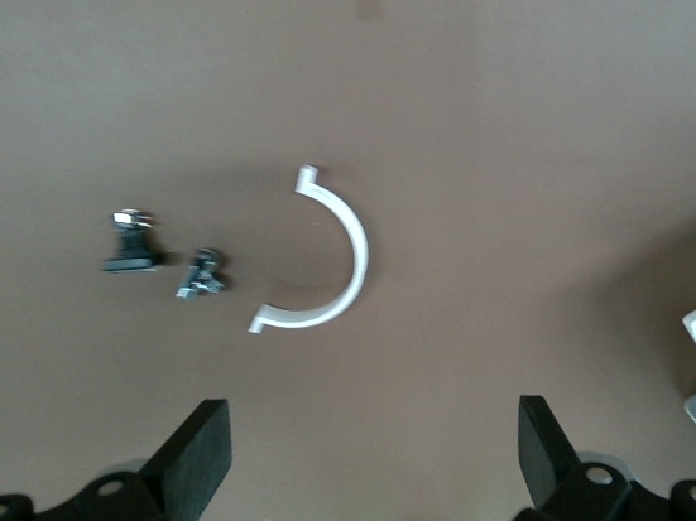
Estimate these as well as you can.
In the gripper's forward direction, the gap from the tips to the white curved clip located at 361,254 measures 357 mm.
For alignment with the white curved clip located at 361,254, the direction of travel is left.
